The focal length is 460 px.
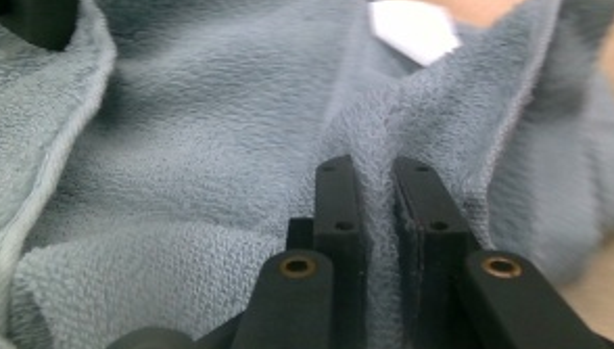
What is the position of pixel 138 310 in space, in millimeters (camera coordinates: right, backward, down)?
(-34, -95, 28)

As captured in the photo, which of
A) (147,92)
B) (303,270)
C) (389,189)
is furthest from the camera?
(147,92)

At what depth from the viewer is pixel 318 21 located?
171mm

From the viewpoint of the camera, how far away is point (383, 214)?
3.79 inches

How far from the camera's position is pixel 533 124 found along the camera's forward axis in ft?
0.371

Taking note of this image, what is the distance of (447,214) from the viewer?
7.8cm

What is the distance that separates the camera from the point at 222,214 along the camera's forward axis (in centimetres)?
13.0

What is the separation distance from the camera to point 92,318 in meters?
0.095

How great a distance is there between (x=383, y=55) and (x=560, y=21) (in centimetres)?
6.3

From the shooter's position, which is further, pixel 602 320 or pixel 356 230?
pixel 602 320

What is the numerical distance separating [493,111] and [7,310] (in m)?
0.116

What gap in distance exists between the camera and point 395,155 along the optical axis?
10.5 cm

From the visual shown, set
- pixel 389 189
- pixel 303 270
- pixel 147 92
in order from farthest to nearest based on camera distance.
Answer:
1. pixel 147 92
2. pixel 389 189
3. pixel 303 270

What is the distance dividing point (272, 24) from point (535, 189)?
0.370 feet

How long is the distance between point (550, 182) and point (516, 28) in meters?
0.037

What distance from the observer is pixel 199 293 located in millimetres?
96

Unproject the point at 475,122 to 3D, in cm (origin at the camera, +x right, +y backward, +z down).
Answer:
(3.9, -10.2, -1.2)

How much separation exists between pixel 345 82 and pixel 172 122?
0.205ft

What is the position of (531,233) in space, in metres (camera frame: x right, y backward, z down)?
(0.051, -0.100, 0.013)

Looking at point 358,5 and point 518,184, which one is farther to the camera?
point 358,5

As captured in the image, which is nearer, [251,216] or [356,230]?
[356,230]

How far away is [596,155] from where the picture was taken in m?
0.114

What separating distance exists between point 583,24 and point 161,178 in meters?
0.122
